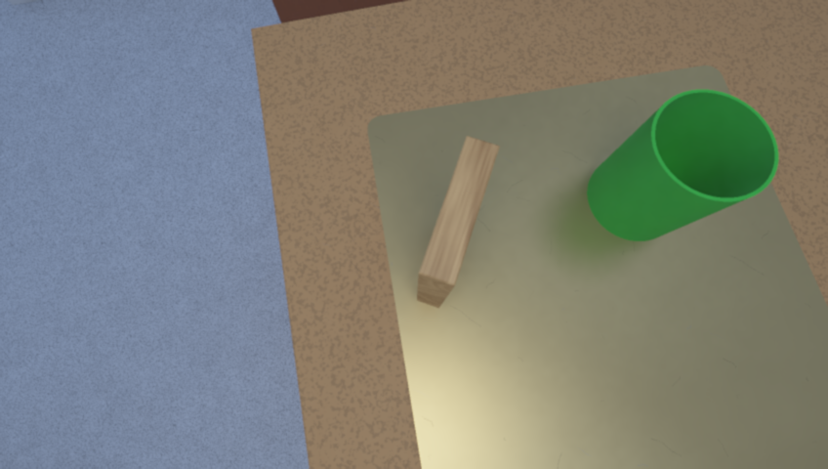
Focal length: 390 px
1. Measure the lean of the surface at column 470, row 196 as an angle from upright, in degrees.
90
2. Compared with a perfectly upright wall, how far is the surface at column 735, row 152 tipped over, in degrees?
0
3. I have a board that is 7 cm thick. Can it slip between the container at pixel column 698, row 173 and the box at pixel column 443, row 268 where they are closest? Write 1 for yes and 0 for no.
1
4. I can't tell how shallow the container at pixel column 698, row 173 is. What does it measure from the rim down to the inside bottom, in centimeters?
10
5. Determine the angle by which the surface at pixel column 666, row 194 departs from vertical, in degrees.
0
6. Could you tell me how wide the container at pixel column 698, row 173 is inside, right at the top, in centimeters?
8
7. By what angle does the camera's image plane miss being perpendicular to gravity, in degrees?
16
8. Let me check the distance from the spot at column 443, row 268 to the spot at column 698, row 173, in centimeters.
28
